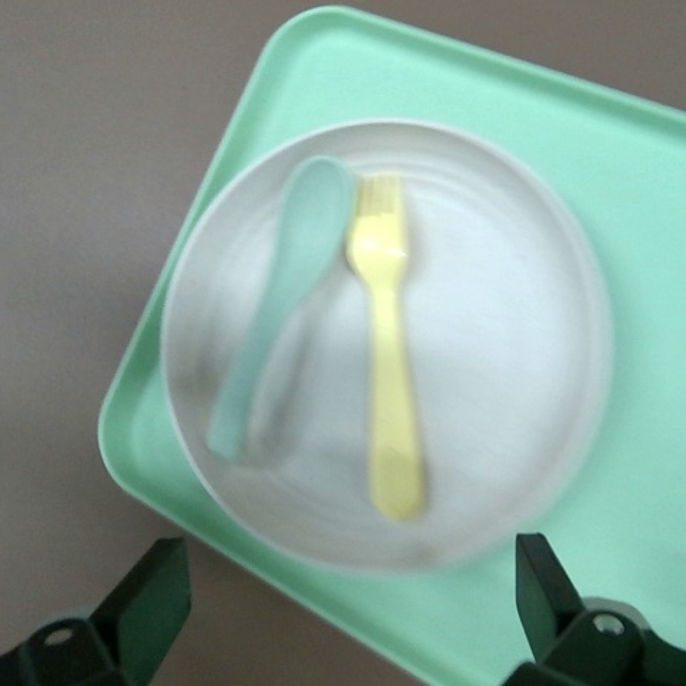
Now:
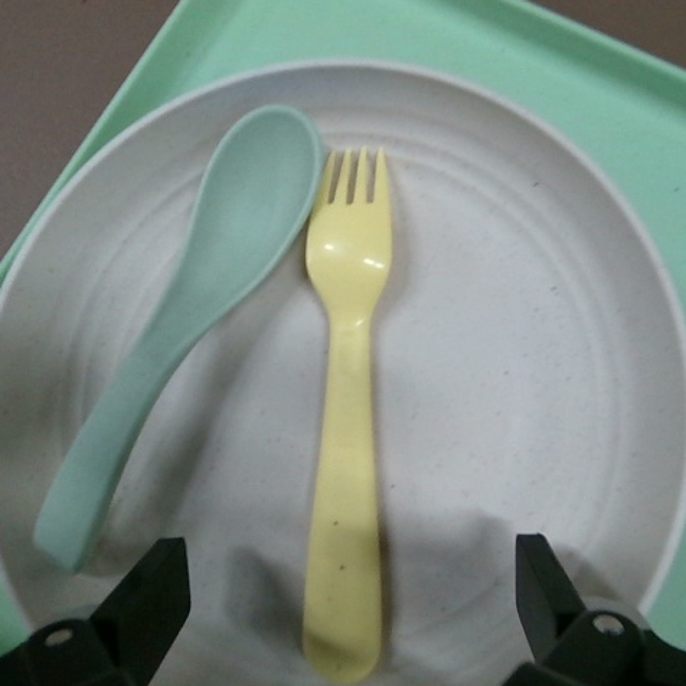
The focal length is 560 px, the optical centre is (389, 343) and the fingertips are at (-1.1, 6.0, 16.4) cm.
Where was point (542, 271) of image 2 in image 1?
[511, 246]
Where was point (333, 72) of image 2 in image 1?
[354, 128]
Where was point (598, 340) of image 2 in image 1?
[550, 289]
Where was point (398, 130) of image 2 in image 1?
[404, 158]
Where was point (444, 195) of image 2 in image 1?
[440, 199]
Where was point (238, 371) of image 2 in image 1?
[315, 331]
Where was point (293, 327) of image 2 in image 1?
[346, 299]
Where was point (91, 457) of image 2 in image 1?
[235, 392]
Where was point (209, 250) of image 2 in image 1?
[288, 257]
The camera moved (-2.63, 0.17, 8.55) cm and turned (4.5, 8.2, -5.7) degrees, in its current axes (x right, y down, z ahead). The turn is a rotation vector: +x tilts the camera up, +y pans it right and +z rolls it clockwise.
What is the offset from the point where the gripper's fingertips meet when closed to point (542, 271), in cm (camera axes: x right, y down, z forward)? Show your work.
In image 1: (511, 246)
Lens distortion: small
Corrected for the turn = (511, 246) rotated by (-4.5, -8.2, 5.7) degrees = (435, 301)
Shift in x = 435 - 542 = -107 px
Pixels from centre = 435 - 389 = 46 px
Depth = (focal length × move right - pixels from centre × move ahead) / shift = (560 × (-2.63) - 46 × 8.55) / (-107) = (-1472.8 - 393.3) / (-107) = -1866.1 / (-107) = 17.4 cm
Right of the camera = (x - centre x) × depth / focal length = (542 - 389) × 17.4 / 560 = 4.8 cm
Down from the camera = (y - centre y) × depth / focal length = (271 - 343) × 17.4 / 560 = -2.2 cm
From the fingertips = (right, down, depth) - fingertips = (4.8, -2.2, 17.4) - (-1.1, 6.0, 16.4) = (5.9, -8.2, 1.0) cm
Would the fingertips close on that exact spot? no
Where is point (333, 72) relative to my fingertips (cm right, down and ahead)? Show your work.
In image 1: (354, 128)
Lens distortion: small
Corrected for the turn = (354, 128) rotated by (-4.5, -8.2, 5.7) degrees = (294, 168)
Shift in y = 168 - 72 = 96 px
Pixels from centre = 168 - 343 = -175 px
Depth = (focal length × move down - pixels from centre × move ahead) / shift = (560 × 0.17 - (-175) × 8.55) / 96 = (95.2 - (-1496.25)) / 96 = 1591.45 / 96 = 16.6 cm
Right of the camera = (x - centre x) × depth / focal length = (333 - 389) × 16.6 / 560 = -1.7 cm
Down from the camera = (y - centre y) × depth / focal length = (72 - 343) × 16.6 / 560 = -8.0 cm
From the fingertips = (right, down, depth) - fingertips = (-1.7, -8.0, 16.6) - (-1.1, 6.0, 16.4) = (-0.6, -14.0, 0.2) cm
Would the fingertips close on that exact spot? no
